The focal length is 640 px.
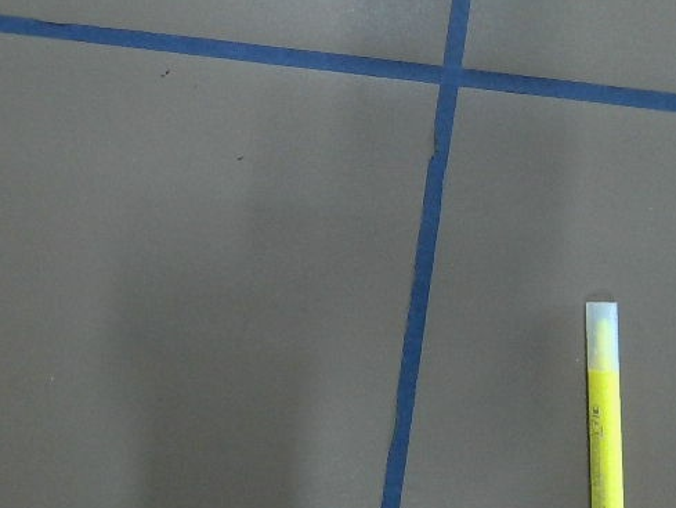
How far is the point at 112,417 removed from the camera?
1.168 ft

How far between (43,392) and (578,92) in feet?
1.122

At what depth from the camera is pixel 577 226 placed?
0.351 meters

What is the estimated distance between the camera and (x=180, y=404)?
0.355 meters

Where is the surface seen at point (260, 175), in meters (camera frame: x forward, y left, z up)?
(0.359, 0.044, 0.044)

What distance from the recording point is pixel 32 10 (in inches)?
14.49

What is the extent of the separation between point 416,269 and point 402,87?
0.101 meters

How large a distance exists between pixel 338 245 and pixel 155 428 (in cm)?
14.4

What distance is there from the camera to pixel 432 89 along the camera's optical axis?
35.7 centimetres

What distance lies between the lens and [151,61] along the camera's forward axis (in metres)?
0.364

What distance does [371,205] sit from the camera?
35.6 centimetres

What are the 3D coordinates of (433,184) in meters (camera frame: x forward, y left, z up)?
(0.355, -0.053, 0.038)

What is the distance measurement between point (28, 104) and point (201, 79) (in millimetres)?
102

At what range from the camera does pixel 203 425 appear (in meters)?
0.354

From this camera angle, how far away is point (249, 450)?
1.157 feet

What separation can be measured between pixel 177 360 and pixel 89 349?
5.1 centimetres

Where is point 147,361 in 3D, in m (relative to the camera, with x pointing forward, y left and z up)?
(0.357, 0.107, -0.061)
